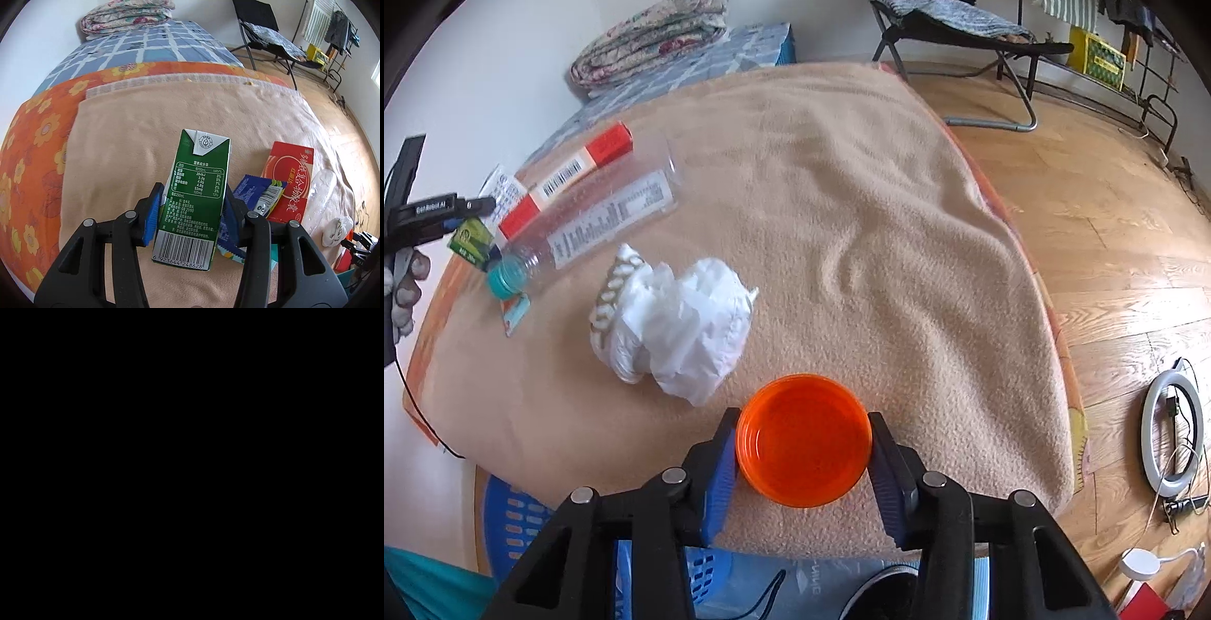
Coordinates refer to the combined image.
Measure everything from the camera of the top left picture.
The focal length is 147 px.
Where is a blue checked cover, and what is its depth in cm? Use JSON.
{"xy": [142, 47], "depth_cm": 52.4}
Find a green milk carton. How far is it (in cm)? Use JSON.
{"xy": [194, 187], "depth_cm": 10.0}
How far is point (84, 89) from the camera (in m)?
0.30
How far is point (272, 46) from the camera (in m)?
0.64
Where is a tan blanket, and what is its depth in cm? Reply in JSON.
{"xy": [142, 132], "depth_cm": 22.1}
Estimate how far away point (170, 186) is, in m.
0.10
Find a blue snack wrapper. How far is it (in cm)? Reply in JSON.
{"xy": [256, 191], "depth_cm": 15.6}
